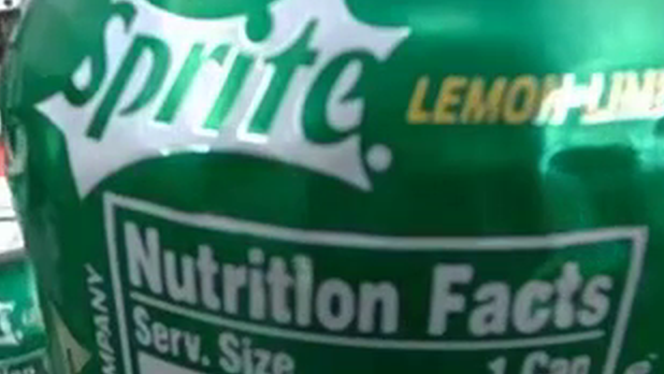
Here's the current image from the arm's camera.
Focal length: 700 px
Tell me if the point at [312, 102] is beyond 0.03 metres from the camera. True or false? true
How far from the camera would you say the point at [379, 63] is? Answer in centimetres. 4.6 centimetres
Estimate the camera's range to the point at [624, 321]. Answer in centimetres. 5.0 centimetres
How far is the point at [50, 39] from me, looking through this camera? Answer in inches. 2.1 inches
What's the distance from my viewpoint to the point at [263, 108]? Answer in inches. 1.8 inches
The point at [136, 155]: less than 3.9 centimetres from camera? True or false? false
